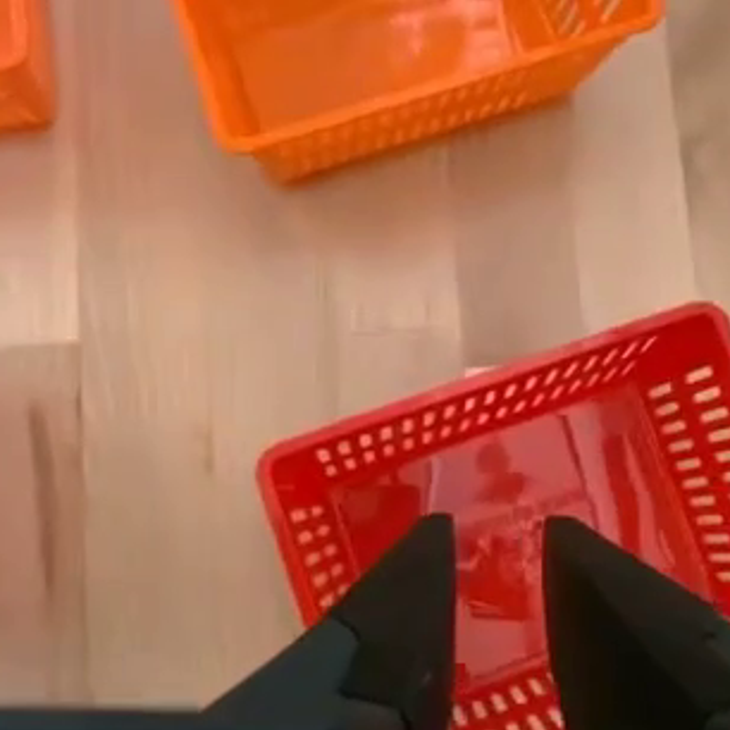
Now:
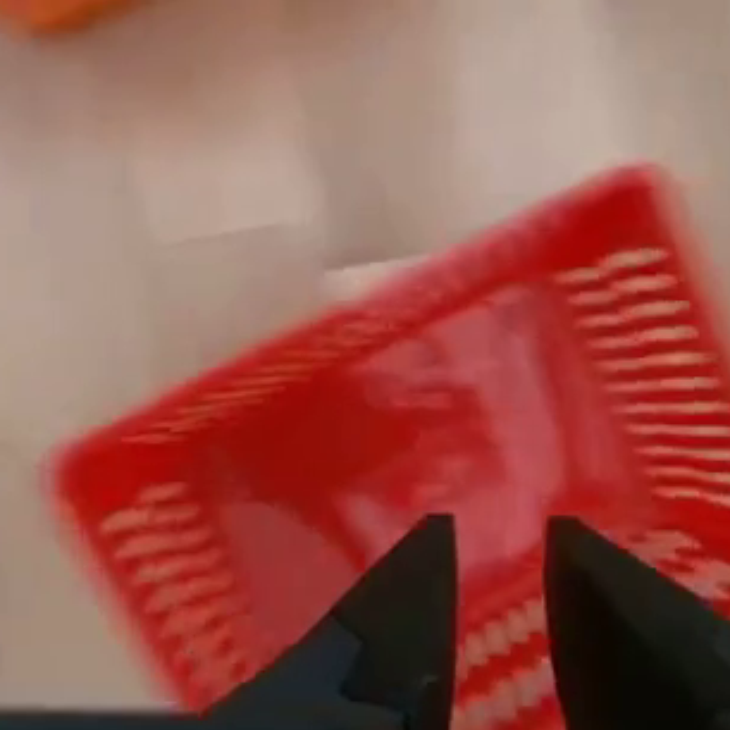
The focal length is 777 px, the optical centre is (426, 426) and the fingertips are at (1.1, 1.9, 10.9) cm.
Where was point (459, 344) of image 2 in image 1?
[562, 434]
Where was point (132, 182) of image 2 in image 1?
[332, 292]
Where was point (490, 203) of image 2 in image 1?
[591, 328]
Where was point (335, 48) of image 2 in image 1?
[489, 216]
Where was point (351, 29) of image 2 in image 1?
[502, 204]
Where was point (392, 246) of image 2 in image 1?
[516, 355]
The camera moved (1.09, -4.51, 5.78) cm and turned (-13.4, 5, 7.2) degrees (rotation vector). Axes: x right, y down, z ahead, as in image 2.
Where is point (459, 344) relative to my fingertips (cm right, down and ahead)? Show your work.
Same point in image 1: (562, 434)
Lens distortion: small
Corrected for the turn = (562, 434) rotated by (13.4, -5, -7.2) degrees = (484, 237)
Shift in y = 237 - 344 = -107 px
Pixels from centre = 237 - 426 = -189 px
Depth = (focal length × move down - pixels from centre × move ahead) / shift = (777 × (-4.51) - (-189) × 5.78) / (-107) = (-3504.27 - (-1092.42)) / (-107) = -2411.85 / (-107) = 22.5 cm
Right of the camera = (x - centre x) × depth / focal length = (459 - 426) × 22.5 / 777 = 1.0 cm
Down from the camera = (y - centre y) × depth / focal length = (344 - 426) × 22.5 / 777 = -2.4 cm
From the fingertips = (right, down, depth) - fingertips = (1.0, -2.4, 22.5) - (1.1, 1.9, 10.9) = (-0.1, -4.3, 11.6) cm
Between the fingers? no
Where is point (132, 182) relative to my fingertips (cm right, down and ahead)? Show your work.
Same point in image 1: (332, 292)
Lens distortion: small
Corrected for the turn = (332, 292) rotated by (13.4, -5, -7.2) degrees = (223, 109)
Shift in x = 223 - 132 = 91 px
Pixels from centre = 223 - 426 = -203 px
Depth = (focal length × move right - pixels from centre × move ahead) / shift = (777 × 1.09 - (-203) × 5.78) / 91 = (846.93 - (-1173.34)) / 91 = 2020.27 / 91 = 22.2 cm
Right of the camera = (x - centre x) × depth / focal length = (132 - 426) × 22.2 / 777 = -8.4 cm
Down from the camera = (y - centre y) × depth / focal length = (182 - 426) × 22.2 / 777 = -7.0 cm
From the fingertips = (right, down, depth) - fingertips = (-8.4, -7.0, 22.2) - (1.1, 1.9, 10.9) = (-9.5, -8.9, 11.3) cm
Between the fingers? no
